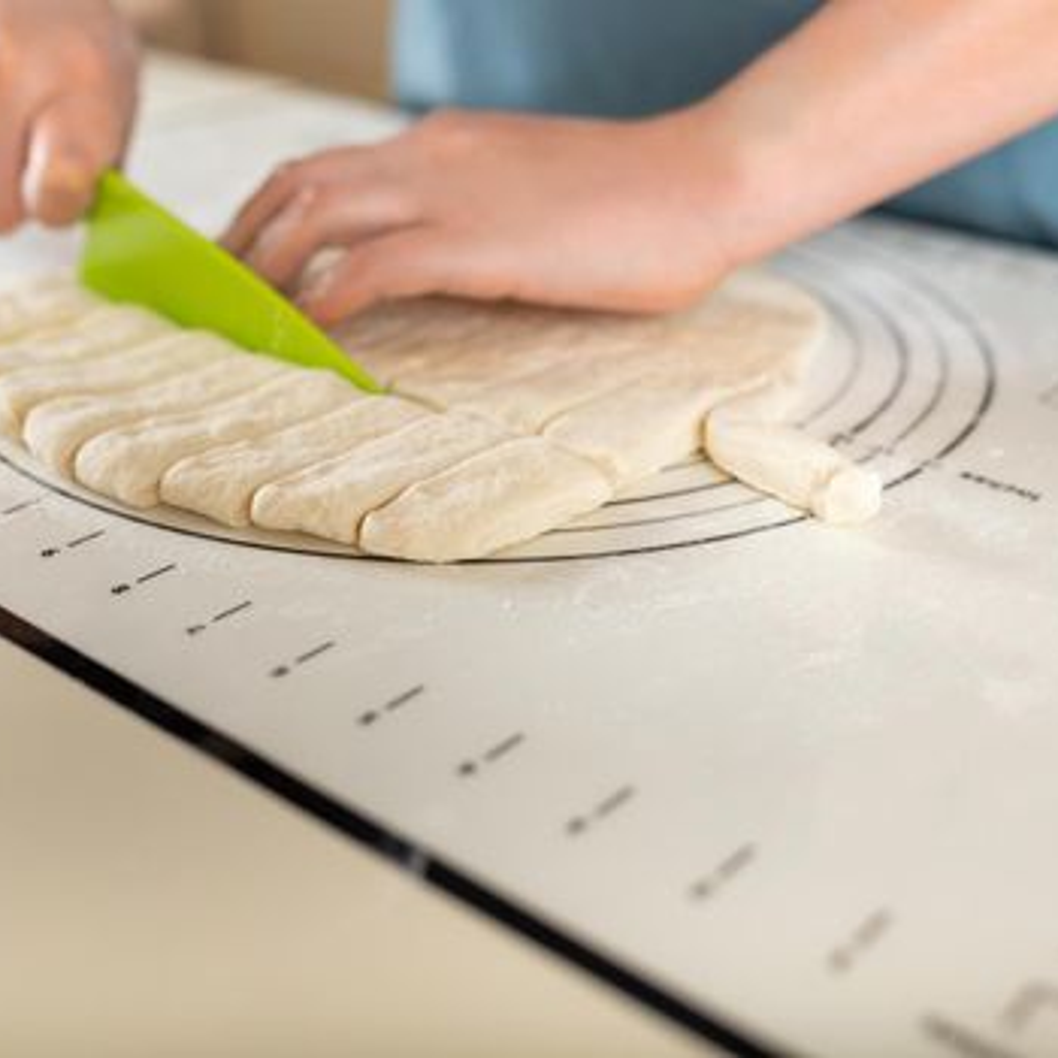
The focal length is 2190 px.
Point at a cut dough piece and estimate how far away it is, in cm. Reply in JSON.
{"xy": [201, 433], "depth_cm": 57.2}
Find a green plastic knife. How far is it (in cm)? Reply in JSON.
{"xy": [197, 282], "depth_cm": 63.9}
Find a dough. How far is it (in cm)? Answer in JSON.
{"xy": [427, 439], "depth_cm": 56.8}
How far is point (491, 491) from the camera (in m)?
0.545
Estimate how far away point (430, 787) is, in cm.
46.9
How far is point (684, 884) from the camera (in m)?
0.447
